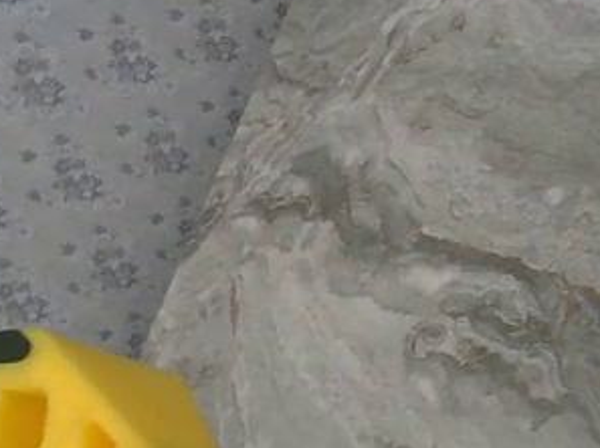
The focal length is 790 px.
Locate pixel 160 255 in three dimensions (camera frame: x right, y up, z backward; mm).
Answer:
(-130, -29, -731)

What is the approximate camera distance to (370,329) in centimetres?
45.8

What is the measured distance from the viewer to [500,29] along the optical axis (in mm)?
482

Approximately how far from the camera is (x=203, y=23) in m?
0.73

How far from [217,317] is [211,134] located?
0.22 meters

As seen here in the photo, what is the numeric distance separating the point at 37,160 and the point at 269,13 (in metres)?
0.27

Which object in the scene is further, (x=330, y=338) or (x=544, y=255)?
(x=330, y=338)

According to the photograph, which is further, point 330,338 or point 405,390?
point 330,338

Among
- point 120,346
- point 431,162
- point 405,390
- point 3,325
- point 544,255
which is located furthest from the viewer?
point 120,346

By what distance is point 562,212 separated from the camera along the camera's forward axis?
0.39 metres

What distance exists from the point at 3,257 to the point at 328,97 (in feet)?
0.99

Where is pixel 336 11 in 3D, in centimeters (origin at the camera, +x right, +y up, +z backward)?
(2.9, 17.2, -64.9)

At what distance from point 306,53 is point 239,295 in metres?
0.21

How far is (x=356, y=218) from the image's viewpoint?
0.51m

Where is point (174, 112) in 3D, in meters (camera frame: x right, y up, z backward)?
(-0.116, 0.103, -0.727)

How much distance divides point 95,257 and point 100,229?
0.03 meters

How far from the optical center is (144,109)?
2.332 ft

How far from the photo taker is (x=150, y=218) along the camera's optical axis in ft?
2.37

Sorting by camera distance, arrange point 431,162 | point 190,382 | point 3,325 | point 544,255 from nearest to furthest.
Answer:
point 544,255
point 431,162
point 190,382
point 3,325

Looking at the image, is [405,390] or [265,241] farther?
[265,241]

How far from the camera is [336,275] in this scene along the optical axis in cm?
50.3

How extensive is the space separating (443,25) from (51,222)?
36.4cm

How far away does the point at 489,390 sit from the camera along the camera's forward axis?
0.38 metres
